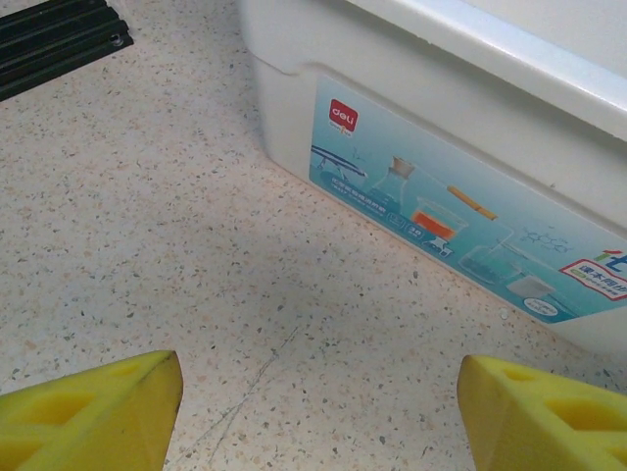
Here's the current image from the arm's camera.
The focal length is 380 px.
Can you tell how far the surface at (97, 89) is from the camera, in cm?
30.5 centimetres

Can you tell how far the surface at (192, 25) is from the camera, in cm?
34.7 centimetres

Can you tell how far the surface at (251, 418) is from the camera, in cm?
21.5 centimetres

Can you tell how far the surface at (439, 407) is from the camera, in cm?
22.7 centimetres

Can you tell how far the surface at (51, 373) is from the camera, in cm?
21.5 centimetres

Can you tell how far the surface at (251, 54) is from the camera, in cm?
19.5 centimetres

